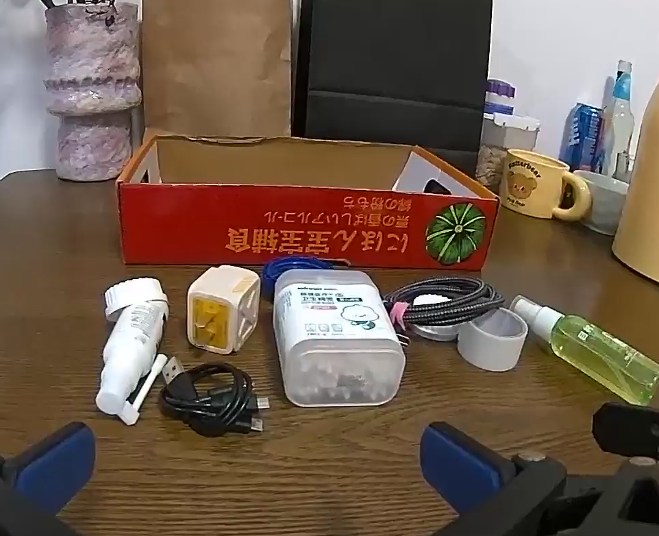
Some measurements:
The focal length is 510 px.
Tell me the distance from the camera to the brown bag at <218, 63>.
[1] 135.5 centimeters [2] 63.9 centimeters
2

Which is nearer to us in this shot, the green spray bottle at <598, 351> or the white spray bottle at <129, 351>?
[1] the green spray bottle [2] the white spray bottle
2

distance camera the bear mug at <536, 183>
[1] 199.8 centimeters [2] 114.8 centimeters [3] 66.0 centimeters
3

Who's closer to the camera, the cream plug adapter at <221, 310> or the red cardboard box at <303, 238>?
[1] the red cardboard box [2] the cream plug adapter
2

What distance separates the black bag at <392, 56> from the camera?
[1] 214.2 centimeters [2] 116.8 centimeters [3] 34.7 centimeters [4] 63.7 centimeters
4

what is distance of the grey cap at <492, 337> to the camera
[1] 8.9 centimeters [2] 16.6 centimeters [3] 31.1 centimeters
3

